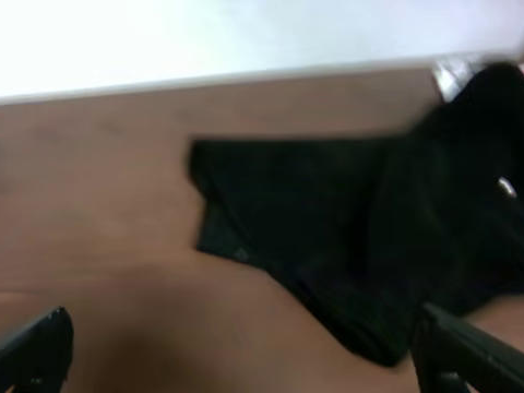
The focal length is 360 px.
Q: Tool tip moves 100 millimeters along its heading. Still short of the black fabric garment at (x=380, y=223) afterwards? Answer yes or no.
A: yes
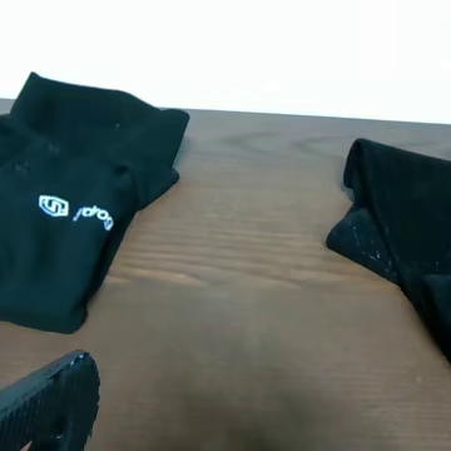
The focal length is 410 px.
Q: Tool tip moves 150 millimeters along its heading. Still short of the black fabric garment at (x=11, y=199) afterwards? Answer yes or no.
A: yes
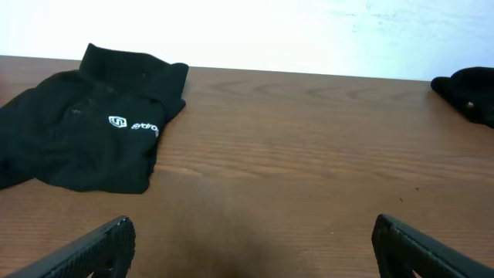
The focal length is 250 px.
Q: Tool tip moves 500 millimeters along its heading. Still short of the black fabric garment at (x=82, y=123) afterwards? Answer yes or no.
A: no
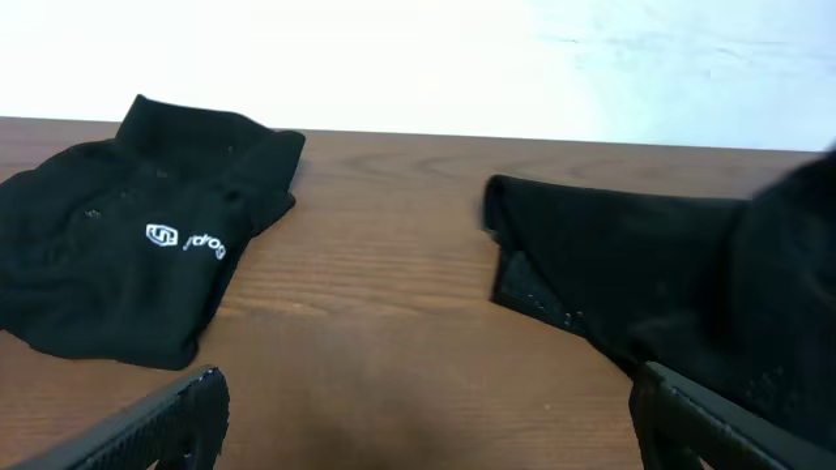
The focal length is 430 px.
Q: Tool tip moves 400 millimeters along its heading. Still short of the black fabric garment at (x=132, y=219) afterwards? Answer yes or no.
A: no
